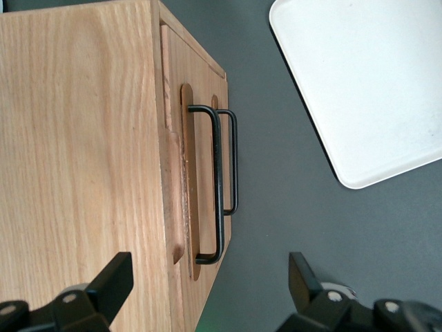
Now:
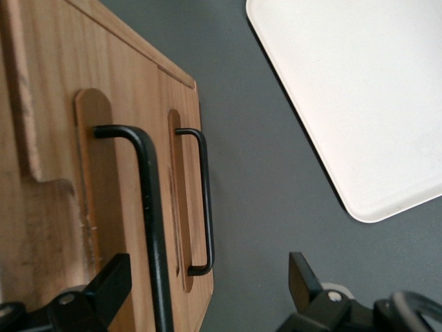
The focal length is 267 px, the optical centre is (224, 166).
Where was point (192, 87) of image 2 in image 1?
[223, 77]
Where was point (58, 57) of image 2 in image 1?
[176, 67]
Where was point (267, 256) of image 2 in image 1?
[274, 212]
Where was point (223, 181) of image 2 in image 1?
[243, 153]
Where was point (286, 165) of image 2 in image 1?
[293, 142]
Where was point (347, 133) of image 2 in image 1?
[342, 118]
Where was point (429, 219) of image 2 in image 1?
[401, 188]
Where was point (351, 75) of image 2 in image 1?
[348, 73]
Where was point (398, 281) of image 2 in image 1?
[374, 235]
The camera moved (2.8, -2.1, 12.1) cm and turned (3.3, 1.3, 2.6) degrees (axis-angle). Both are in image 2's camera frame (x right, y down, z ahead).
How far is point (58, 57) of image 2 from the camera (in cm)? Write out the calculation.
Same point in image 1: (176, 67)
Lens distortion: small
Without the rotation = (176, 67) rotated by (-3.3, -1.3, -2.6) degrees = (167, 86)
Parallax in x = 167 - 58 = 109 px
Pixels from centre = 167 - 224 = -57 px
Depth = (focal length * move right - pixels from centre * move ahead) / parallax = (267 * 2.8 - (-57) * 12.1) / 109 = (747.6 - (-689.7)) / 109 = 1437.3 / 109 = 13.2 cm
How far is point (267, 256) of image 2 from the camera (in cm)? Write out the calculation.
Same point in image 1: (274, 212)
Lens distortion: small
Without the rotation = (274, 212) rotated by (-3.3, -1.3, -2.6) degrees = (271, 226)
Parallax in y = 226 - 256 = -30 px
Pixels from centre = 226 - 166 = 60 px
Depth = (focal length * move down - pixels from centre * move ahead) / parallax = (267 * (-2.1) - 60 * 12.1) / (-30) = (-560.7 - 726) / (-30) = -1286.7 / (-30) = 42.9 cm
